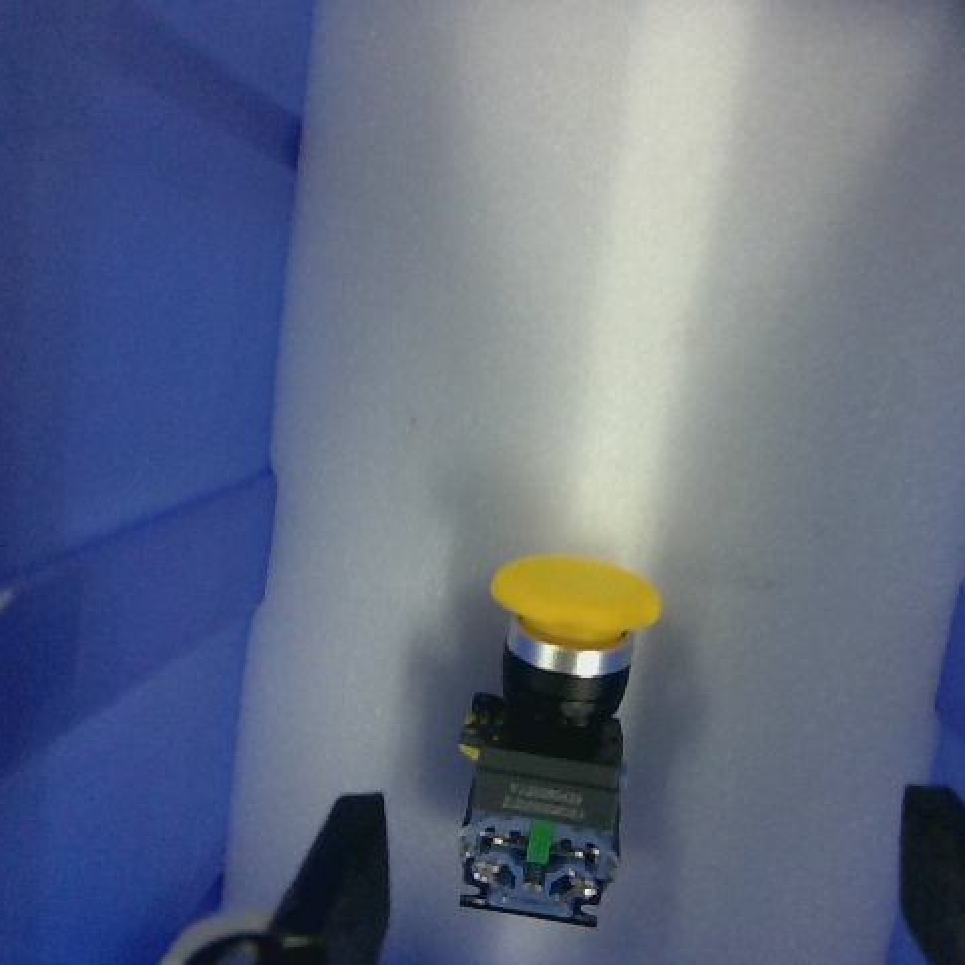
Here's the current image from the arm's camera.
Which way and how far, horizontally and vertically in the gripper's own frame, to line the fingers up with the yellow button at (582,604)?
0.9 cm to the left, 2.3 cm up.
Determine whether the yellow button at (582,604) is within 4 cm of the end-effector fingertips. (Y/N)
N.
